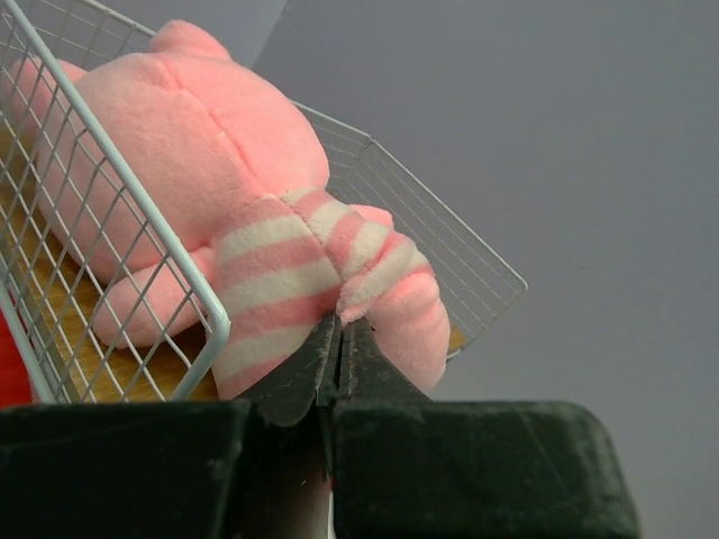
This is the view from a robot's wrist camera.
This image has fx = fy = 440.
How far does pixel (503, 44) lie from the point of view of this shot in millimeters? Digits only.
474
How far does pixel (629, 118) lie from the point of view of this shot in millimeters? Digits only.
430
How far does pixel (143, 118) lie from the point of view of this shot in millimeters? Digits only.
165
